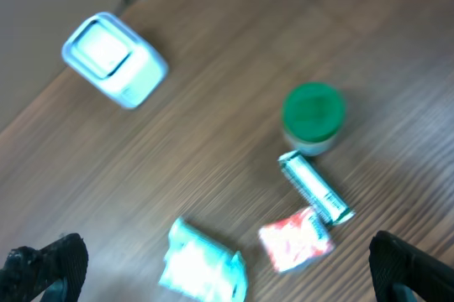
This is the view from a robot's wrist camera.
<question>Say the depth of the pale teal foil packet at 203,273. Report lengths in inches. Just the number.</question>
<answer>12.7</answer>
<question>Along the hand's up/down axis, how far is the pale teal foil packet at 203,273 from the gripper's pointing line in inches? Just the number. Use signs: + is down.</question>
<answer>7.9</answer>
<question>To center the gripper on the pale teal foil packet at 203,273, go left or right?</question>
<answer>left</answer>
